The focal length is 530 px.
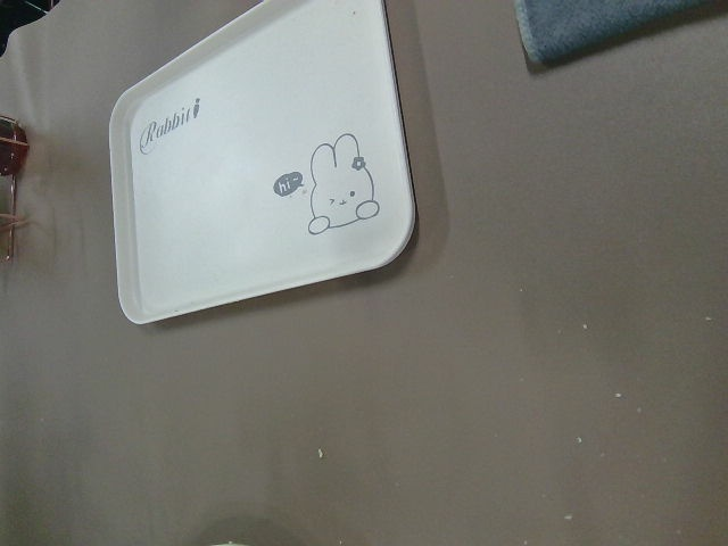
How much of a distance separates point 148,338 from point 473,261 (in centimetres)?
31.6

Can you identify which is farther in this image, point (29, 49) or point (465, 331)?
point (29, 49)

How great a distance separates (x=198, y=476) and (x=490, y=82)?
36.7 centimetres

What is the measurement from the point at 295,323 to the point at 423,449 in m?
0.127

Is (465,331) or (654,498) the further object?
(465,331)

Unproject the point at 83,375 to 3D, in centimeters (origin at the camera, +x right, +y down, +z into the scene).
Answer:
(-28.5, 10.6, 53.1)

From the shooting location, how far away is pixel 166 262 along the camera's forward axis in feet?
1.526

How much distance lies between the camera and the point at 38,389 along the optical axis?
1.904ft

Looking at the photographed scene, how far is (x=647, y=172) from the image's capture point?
261 mm

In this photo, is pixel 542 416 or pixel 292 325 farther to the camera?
pixel 292 325

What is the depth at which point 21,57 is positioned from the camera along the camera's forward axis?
65.1cm

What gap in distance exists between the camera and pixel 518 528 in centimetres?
28.5

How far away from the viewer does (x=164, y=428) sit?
1.493 feet

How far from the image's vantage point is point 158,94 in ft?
1.592

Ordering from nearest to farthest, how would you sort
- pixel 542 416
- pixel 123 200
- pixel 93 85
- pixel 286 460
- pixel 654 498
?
pixel 654 498, pixel 542 416, pixel 286 460, pixel 123 200, pixel 93 85

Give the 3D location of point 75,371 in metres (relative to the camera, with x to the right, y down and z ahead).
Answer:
(-0.298, 0.103, 0.540)

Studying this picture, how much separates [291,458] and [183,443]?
0.119 meters

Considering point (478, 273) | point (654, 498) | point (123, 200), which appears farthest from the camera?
point (123, 200)

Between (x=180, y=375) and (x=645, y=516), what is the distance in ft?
1.158

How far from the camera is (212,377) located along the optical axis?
0.426 meters

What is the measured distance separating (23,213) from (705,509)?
2.314 ft

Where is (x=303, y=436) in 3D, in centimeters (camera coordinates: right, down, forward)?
(-4.4, 11.6, 37.0)

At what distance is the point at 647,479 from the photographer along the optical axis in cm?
25.3
